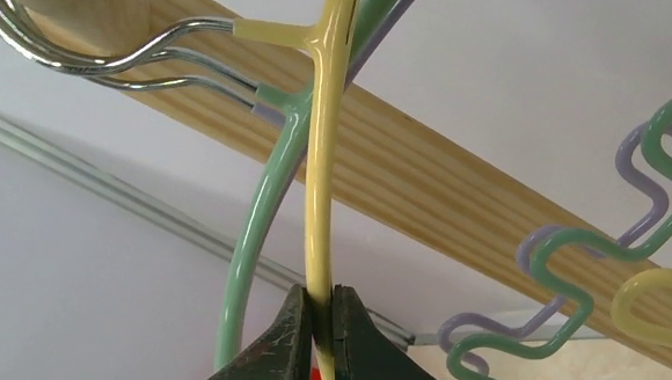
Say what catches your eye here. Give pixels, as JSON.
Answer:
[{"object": "yellow hanger", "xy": [320, 175]}]

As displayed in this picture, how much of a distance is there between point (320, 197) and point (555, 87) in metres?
0.302

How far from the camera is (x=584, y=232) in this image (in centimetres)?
24.0

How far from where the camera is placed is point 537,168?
44.1cm

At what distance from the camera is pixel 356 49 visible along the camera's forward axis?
0.423ft

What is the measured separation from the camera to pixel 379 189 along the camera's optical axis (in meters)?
0.220

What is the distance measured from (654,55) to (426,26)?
0.146 metres

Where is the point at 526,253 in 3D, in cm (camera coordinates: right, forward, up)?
(9.2, 23.8, -3.1)

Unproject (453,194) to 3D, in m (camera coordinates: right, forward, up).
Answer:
(0.054, 0.227, -0.002)

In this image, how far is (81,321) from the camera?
75.1cm

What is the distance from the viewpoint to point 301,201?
66.0cm

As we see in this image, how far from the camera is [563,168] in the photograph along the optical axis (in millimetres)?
429

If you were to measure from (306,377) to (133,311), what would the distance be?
2.592 feet

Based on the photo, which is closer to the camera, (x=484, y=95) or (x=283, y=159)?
(x=283, y=159)

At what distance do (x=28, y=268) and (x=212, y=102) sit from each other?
2.296ft

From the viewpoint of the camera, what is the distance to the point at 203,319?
32.54 inches

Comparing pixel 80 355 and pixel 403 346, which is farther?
pixel 403 346

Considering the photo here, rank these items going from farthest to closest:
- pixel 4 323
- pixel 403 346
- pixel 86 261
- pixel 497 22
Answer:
pixel 403 346
pixel 86 261
pixel 4 323
pixel 497 22
